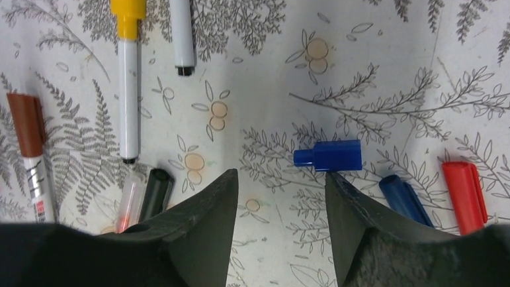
**Question:** If the robot kept only the left half of the image, would the white pen at (x=178, y=0) still be visible?
**Answer:** Yes

**Question:** Which side of the blue pen cap at (x=333, y=156) needs a block so the red cap at (x=460, y=172) can't slide sideways into it, right or left, from the camera's view?
**Answer:** Right

**Question:** If a horizontal line sweeps up the photo from its bottom edge, which would it touch first, the white pen at (x=178, y=0) or the blue pen cap at (x=333, y=156)?
**Answer:** The blue pen cap

**Question:** If the image centre were the origin and the x-axis pointed right, would the white pen at (x=178, y=0)'s x value be negative or positive?
**Answer:** Negative

**Question:** Does a push to the right in the image carry the red cap at (x=460, y=172) away from or toward the blue pen cap at (x=333, y=156)?
**Answer:** Away from

